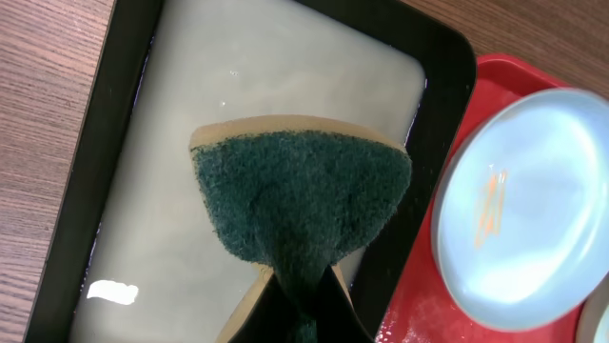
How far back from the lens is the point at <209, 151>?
6.8cm
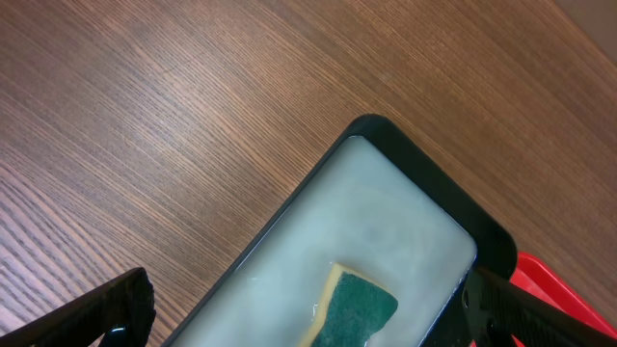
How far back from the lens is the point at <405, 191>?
29.3cm
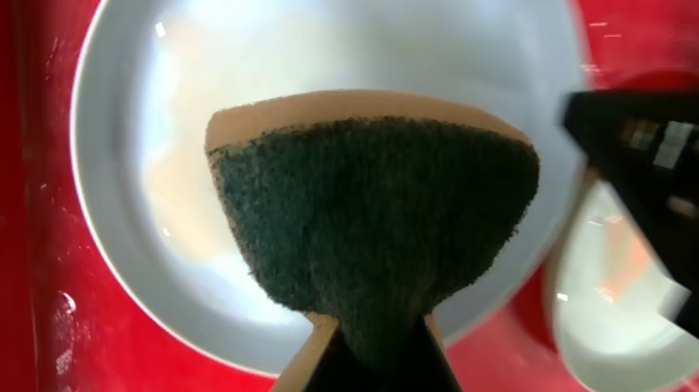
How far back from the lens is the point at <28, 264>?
16.0cm
